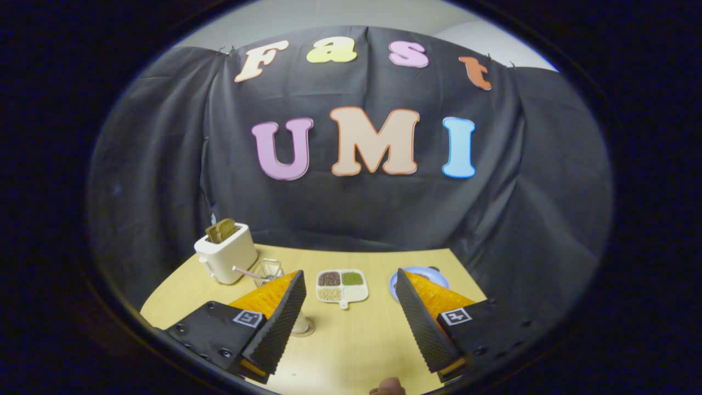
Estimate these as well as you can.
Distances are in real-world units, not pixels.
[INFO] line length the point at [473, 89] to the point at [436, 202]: 63.1 centimetres
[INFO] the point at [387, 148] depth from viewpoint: 63.6 centimetres
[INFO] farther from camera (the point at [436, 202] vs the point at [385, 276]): the point at [436, 202]
